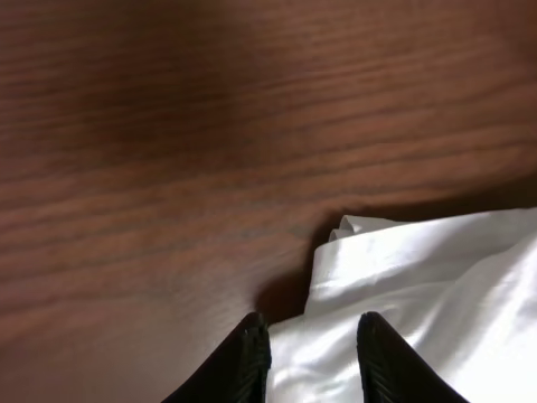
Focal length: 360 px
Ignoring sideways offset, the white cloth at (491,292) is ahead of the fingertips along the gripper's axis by 0.068m.
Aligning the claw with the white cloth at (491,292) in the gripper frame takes 0.087m right and 0.045m down.
